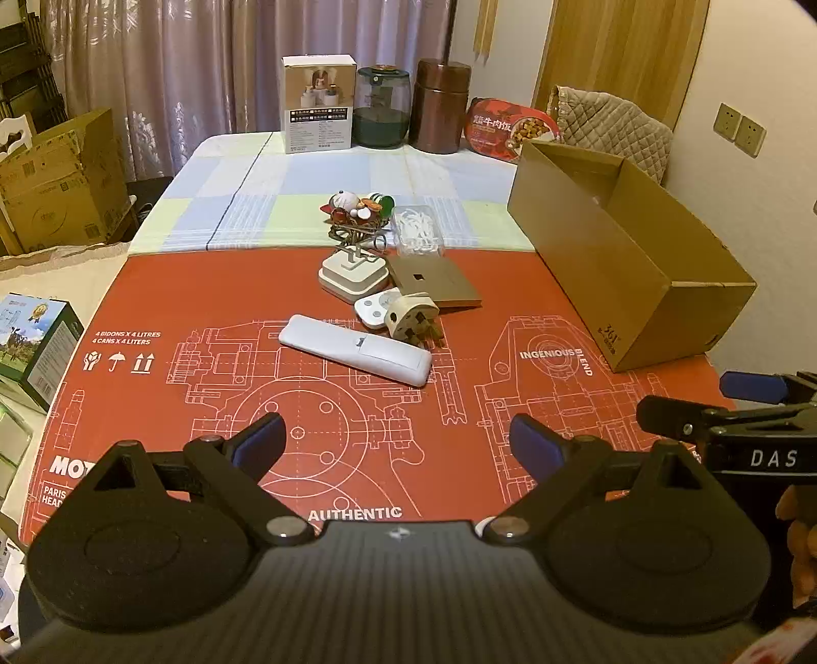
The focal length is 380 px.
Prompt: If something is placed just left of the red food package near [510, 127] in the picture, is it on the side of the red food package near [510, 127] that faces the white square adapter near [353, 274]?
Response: yes

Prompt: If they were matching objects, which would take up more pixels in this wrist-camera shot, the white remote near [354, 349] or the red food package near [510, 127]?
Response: the white remote

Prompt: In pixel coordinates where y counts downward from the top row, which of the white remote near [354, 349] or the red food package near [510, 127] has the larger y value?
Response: the white remote

